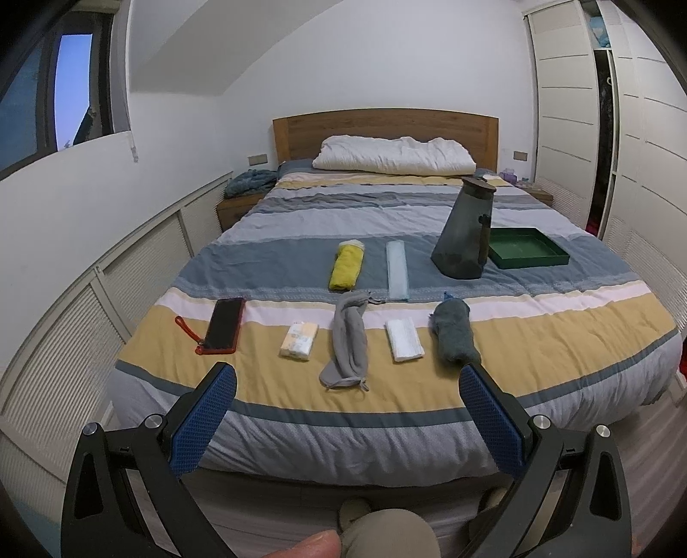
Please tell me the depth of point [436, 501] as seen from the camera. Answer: approximately 22.5 in
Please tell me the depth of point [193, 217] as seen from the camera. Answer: approximately 62.7 in
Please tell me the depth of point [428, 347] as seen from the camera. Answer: approximately 17.7 in
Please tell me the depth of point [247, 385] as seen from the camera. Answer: approximately 16.0 in
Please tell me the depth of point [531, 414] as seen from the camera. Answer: approximately 12.9 in
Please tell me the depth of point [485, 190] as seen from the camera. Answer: approximately 20.1 in
